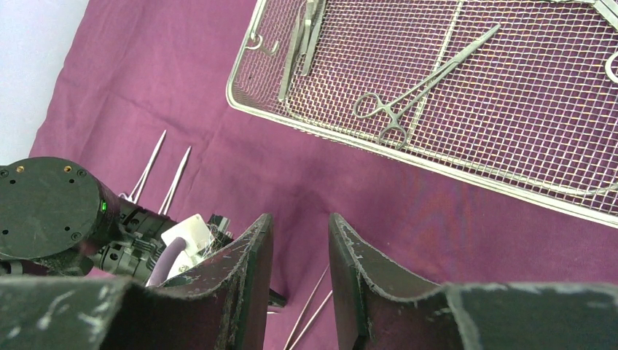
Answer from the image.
What is the distance between the camera and the spot at (227, 292)? Round it. 6 cm
What is the distance between the camera and the spot at (24, 151)? Round it. 75 cm
What is the distance between the camera and the spot at (229, 267)? Round it. 8 cm
What is the distance between the camera and the spot at (461, 32)? Round it. 28 cm
What is the distance between the camera and the spot at (377, 81)? Round it. 32 cm
What is the distance between the camera and the spot at (232, 139)? Round it. 40 cm
